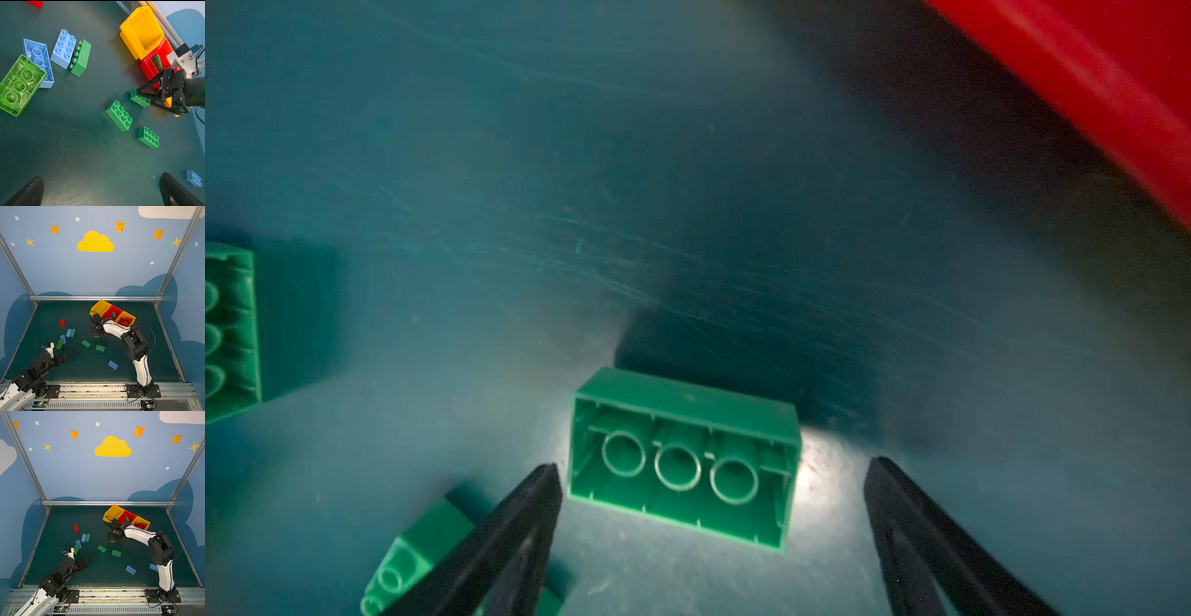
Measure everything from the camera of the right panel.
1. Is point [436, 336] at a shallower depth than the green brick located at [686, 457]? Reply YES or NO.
NO
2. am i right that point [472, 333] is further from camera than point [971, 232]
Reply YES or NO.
YES
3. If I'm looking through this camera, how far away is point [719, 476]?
96 millimeters
